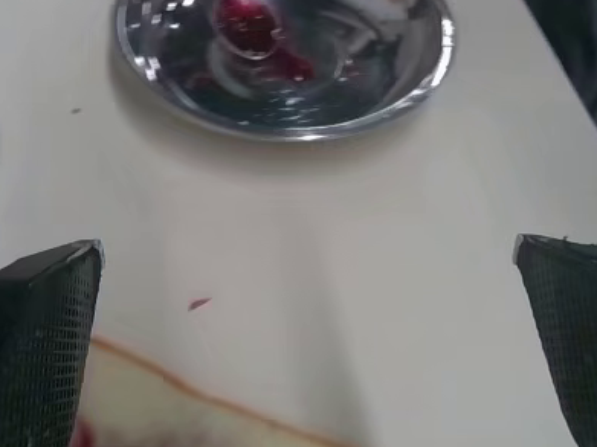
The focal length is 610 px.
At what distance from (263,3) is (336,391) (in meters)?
0.176

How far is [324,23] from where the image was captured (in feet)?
0.893

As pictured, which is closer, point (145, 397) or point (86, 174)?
point (145, 397)

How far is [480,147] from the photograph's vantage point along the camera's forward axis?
24.2 centimetres

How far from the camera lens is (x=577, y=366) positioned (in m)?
0.087

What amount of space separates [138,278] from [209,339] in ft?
0.107

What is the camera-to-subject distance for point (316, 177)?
0.227m

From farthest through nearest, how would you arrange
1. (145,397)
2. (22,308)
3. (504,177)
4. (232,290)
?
(504,177), (232,290), (145,397), (22,308)

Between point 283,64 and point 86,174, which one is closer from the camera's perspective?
point 86,174

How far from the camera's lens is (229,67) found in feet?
0.832

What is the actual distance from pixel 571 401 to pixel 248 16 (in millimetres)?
221

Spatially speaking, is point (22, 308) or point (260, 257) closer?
point (22, 308)

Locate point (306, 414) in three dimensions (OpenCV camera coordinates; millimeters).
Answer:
(2, 55, 175)

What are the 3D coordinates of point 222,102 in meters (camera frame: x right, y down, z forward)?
(-0.031, -0.048, 0.240)

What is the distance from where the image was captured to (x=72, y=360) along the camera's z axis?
85 millimetres

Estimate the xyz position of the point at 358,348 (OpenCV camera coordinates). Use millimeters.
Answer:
(18, 38, 188)

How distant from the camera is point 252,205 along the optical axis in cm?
21.7

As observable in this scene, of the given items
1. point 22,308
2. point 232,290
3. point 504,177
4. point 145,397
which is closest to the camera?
point 22,308

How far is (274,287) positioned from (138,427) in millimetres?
62

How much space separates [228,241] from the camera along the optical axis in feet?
0.682

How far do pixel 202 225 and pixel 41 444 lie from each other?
14.2 centimetres

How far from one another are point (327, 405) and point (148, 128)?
12.6 centimetres

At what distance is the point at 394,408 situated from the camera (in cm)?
17.8
